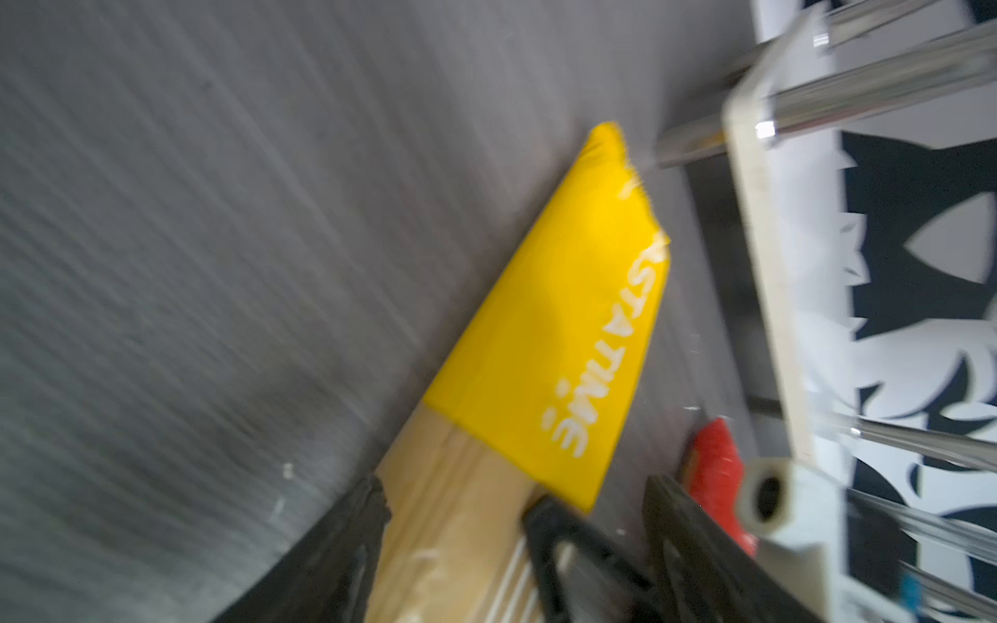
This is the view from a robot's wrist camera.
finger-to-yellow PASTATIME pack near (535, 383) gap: 4 cm
